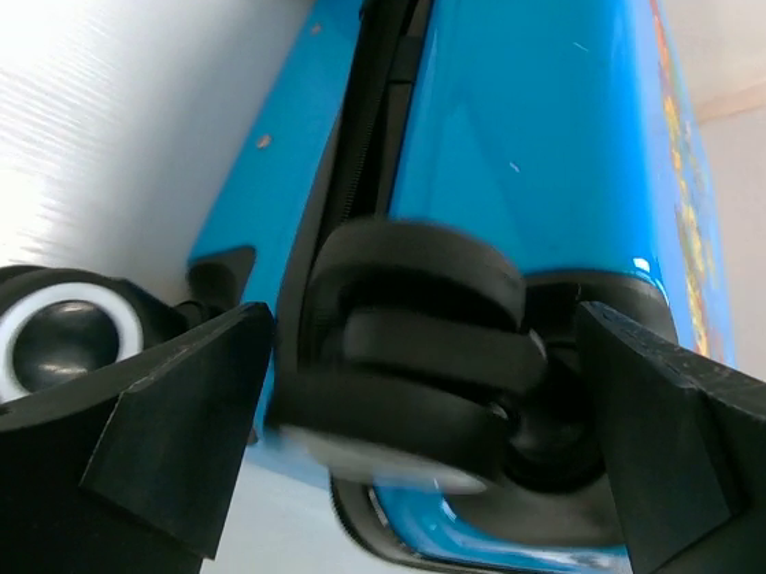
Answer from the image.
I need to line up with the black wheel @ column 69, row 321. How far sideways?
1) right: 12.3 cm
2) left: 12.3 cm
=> 2
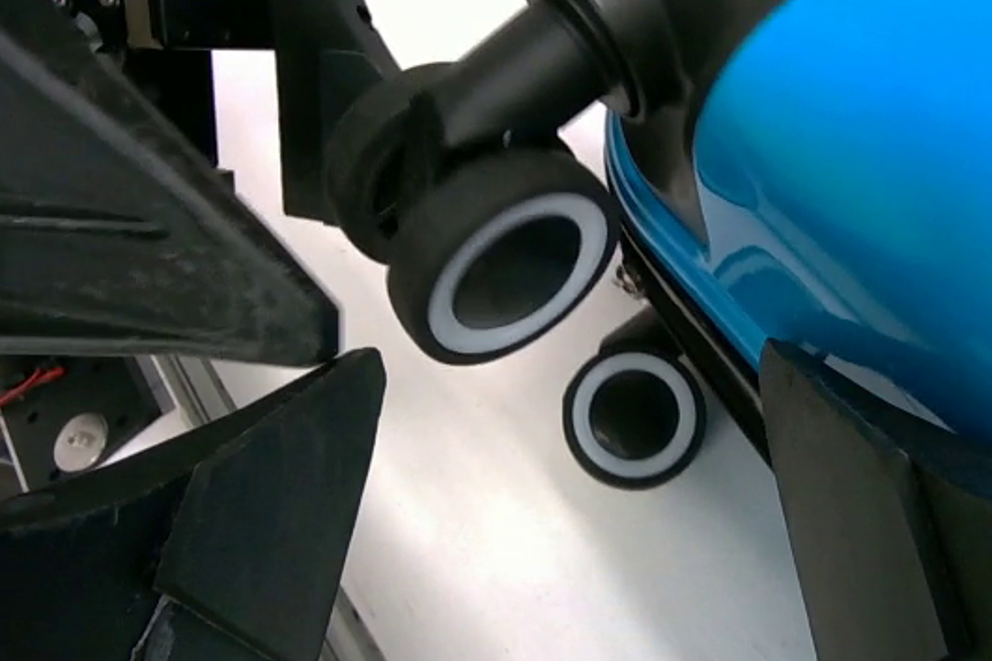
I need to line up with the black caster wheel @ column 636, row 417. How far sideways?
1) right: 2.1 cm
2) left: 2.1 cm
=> 1
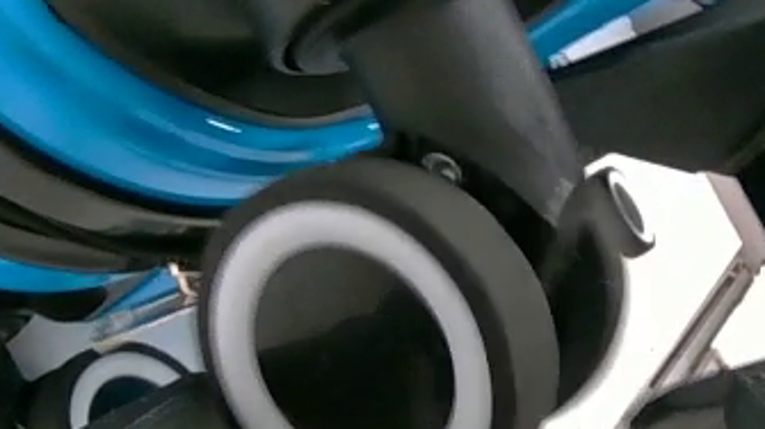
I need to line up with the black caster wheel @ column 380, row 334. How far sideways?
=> Left: 1.2 cm.
